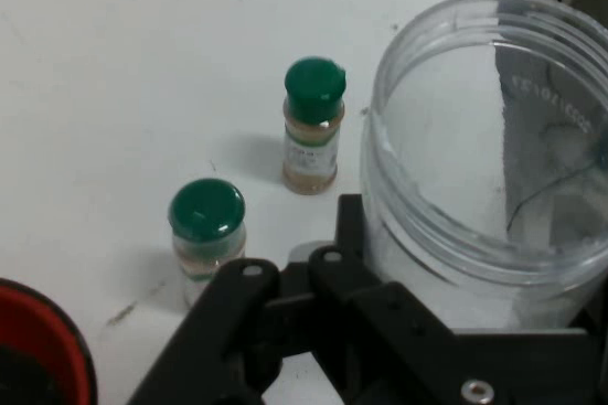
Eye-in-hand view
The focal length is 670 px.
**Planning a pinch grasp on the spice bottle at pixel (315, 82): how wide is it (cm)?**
3.2

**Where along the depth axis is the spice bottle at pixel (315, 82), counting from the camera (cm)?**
38.4

